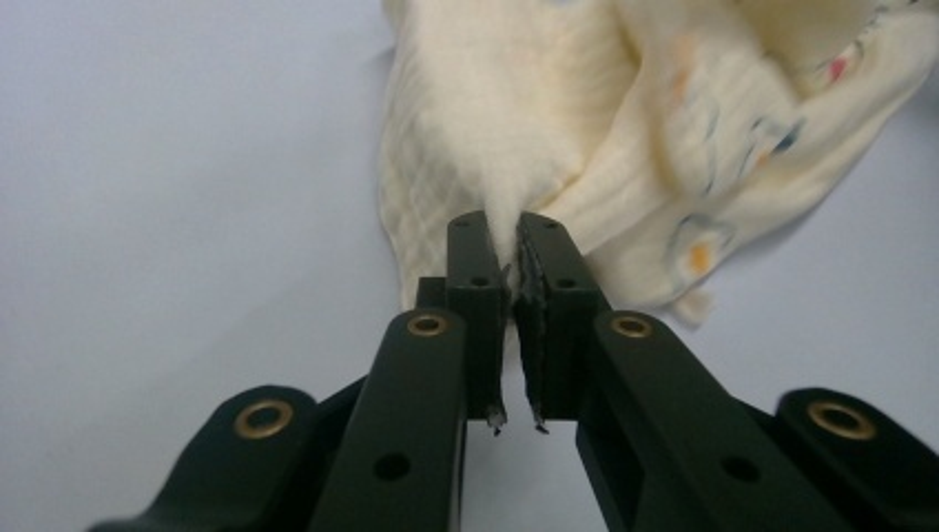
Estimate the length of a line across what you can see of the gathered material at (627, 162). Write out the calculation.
Real size ~ 16.6 cm
Edges: (379, 162), (853, 162)
Apparent size = 853 - 379 = 474 px
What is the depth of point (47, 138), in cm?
14.6
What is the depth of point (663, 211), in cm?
13.0
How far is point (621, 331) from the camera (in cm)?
7.5
